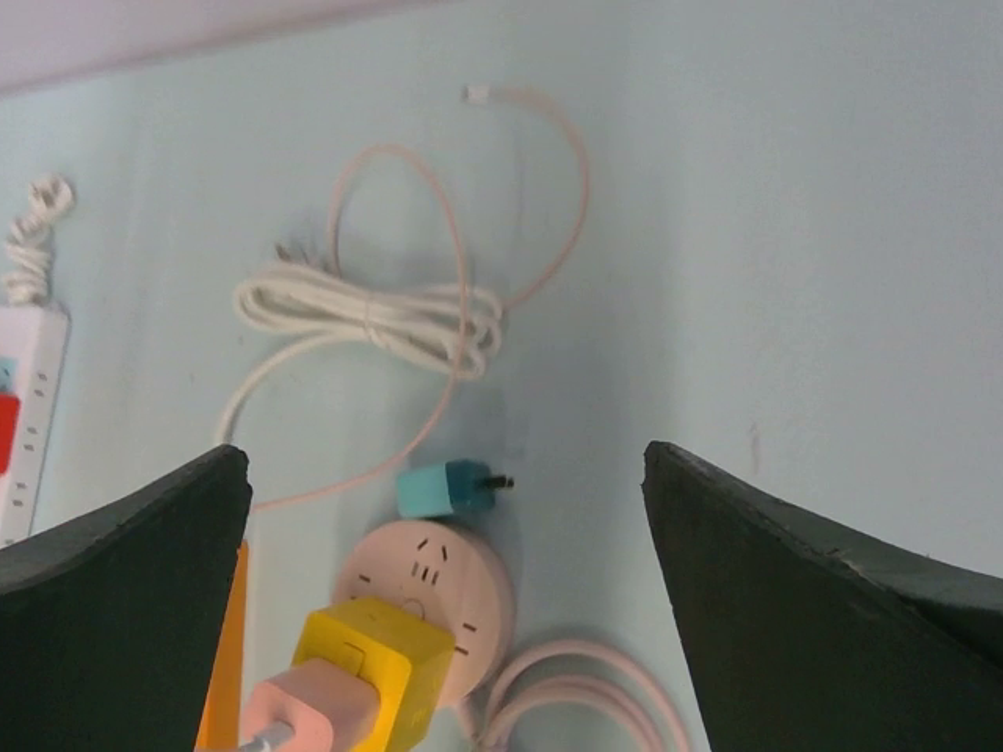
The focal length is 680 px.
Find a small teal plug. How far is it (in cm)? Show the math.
Location: (444, 489)
Edge pixels: (397, 495), (513, 481)
Size in the image = sqrt((513 - 397)^2 + (495 - 481)^2) = 117 px
True size: about 6.5 cm
Distance = focal length * true size / size in the image = 680 * 6.5 / 117 = 37.8 cm
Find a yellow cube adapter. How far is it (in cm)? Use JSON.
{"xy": [381, 658], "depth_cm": 30.6}
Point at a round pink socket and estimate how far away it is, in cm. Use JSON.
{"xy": [455, 567], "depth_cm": 36.3}
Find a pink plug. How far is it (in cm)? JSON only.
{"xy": [311, 713], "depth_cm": 26.8}
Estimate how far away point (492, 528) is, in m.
0.39
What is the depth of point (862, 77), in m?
0.37
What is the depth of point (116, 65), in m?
0.58
